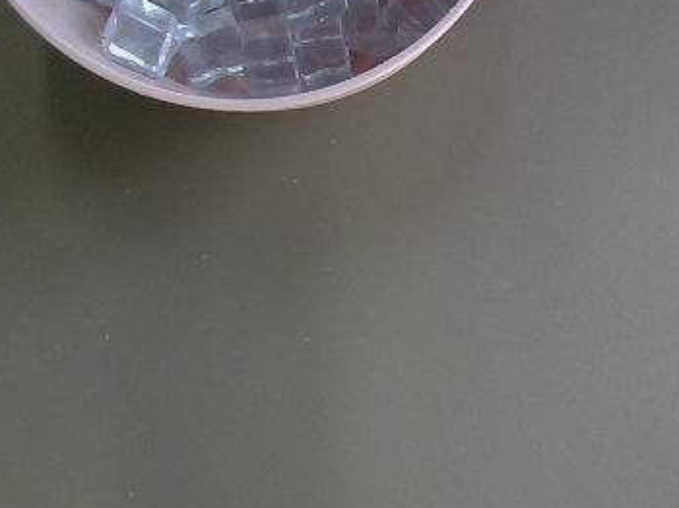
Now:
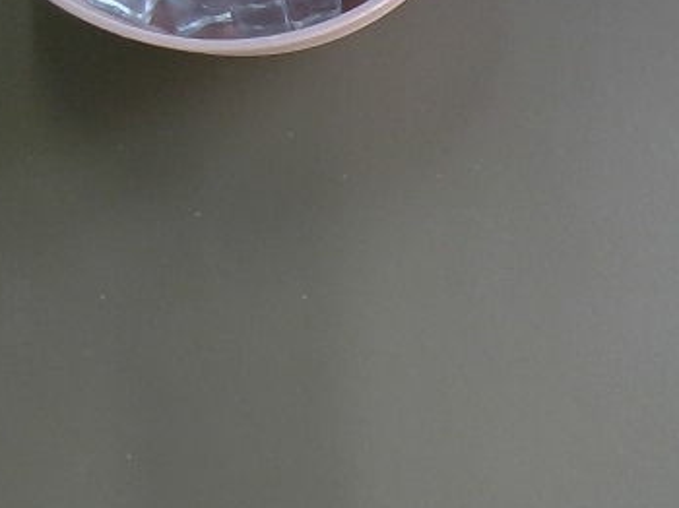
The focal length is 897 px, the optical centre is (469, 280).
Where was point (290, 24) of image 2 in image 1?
[300, 78]
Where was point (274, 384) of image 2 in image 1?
[275, 427]
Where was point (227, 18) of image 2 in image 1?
[239, 71]
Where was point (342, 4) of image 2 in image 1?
[351, 60]
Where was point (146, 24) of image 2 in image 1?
[160, 76]
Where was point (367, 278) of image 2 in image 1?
[369, 323]
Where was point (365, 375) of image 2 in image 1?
[365, 418]
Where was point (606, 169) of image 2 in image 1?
[603, 220]
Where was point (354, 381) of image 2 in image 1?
[354, 424]
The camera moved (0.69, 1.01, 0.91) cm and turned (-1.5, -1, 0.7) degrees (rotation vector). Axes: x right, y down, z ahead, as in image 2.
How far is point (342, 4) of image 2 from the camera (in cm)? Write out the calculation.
Same point in image 1: (351, 60)
Lens distortion: small
Without the rotation = (351, 60) rotated by (1.5, 1, -0.7) degrees = (363, 37)
Disparity in y = 37 - 4 = 33 px
Pixels from centre = 37 - 280 = -243 px
Depth = (focal length * move down - pixels from centre * move ahead) / disparity = (897 * 1.01 - (-243) * 0.91) / 33 = (905.97 - (-221.13)) / 33 = 1127.1 / 33 = 34.2 cm
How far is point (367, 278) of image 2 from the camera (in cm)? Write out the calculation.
Same point in image 1: (369, 323)
Lens distortion: small
Without the rotation = (369, 323) rotated by (1.5, 1, -0.7) degrees = (385, 301)
Disparity in y = 301 - 278 = 23 px
Pixels from centre = 301 - 280 = 21 px
Depth = (focal length * move down - pixels from centre * move ahead) / disparity = (897 * 1.01 - 21 * 0.91) / 23 = (905.97 - 19.11) / 23 = 886.86 / 23 = 38.6 cm
